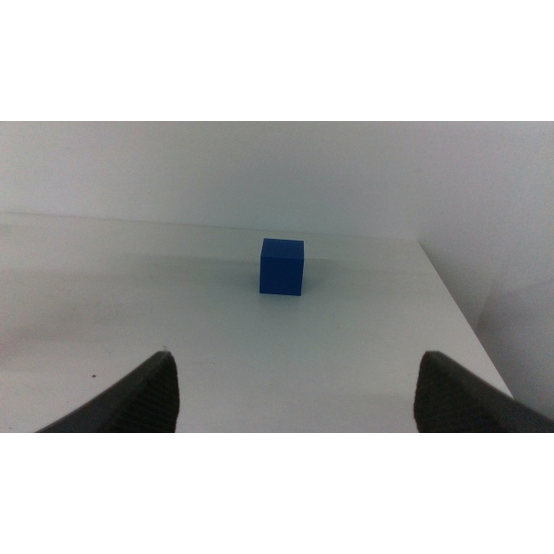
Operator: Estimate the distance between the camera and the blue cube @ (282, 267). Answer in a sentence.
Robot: The z-distance from the camera to the blue cube @ (282, 267) is 0.456 m.
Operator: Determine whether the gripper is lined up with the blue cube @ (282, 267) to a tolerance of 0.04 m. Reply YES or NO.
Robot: NO
